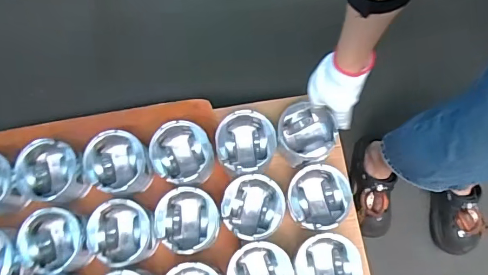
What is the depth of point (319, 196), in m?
0.729
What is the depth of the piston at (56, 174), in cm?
80.9
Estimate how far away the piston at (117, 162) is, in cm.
79.6
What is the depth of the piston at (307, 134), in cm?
81.9
